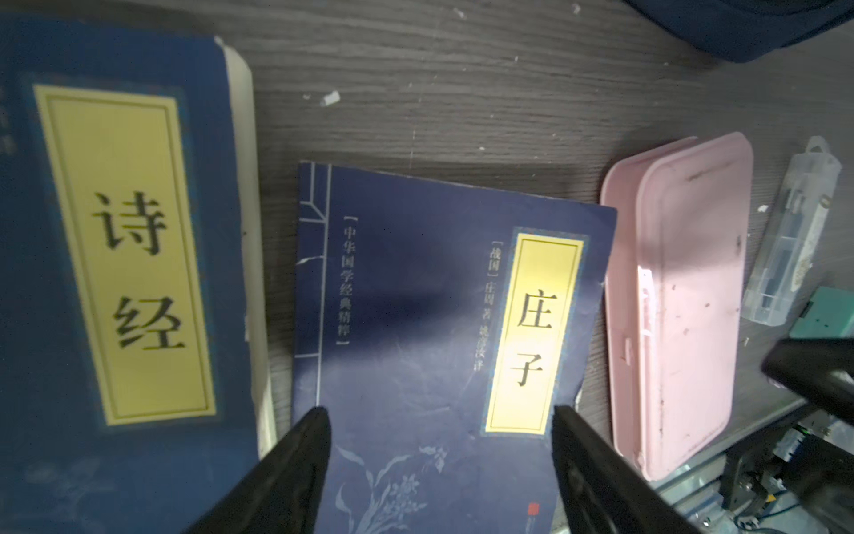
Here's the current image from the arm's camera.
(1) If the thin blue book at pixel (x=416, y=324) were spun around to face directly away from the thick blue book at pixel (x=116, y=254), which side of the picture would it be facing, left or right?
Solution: right
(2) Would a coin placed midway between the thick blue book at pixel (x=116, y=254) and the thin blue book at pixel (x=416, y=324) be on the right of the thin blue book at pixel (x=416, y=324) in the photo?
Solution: no
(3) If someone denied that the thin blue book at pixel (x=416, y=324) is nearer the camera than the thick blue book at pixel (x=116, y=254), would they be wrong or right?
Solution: right
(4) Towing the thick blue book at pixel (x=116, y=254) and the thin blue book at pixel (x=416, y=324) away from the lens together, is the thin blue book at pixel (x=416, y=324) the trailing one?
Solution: no
